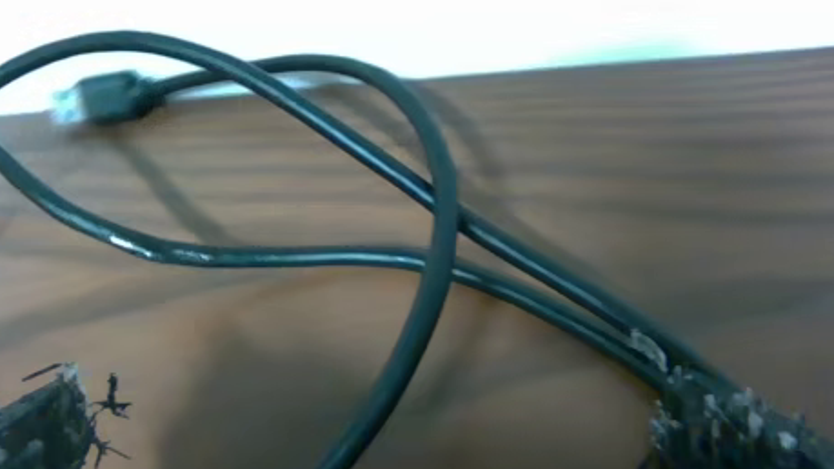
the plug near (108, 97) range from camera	17cm
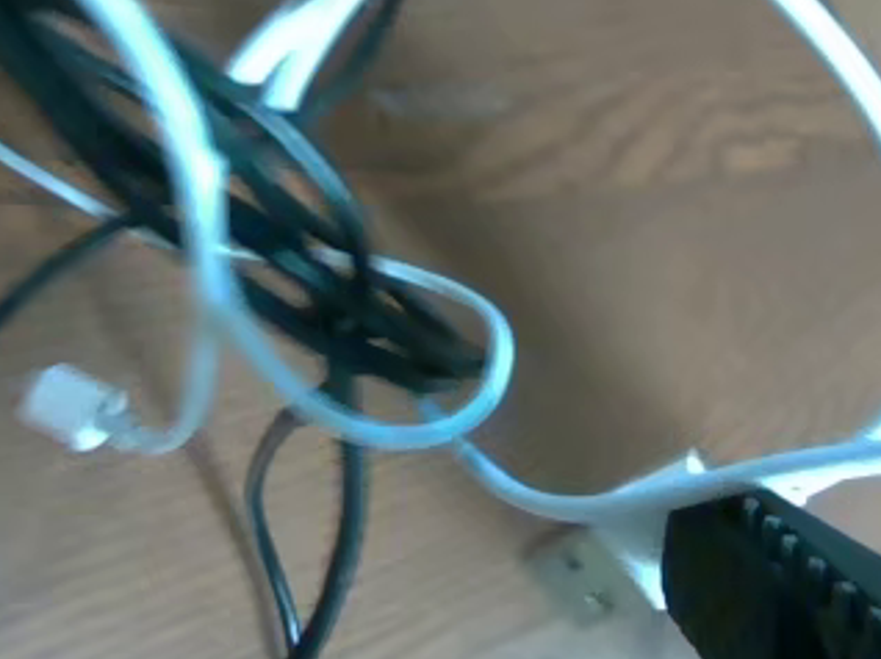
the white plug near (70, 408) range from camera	24cm
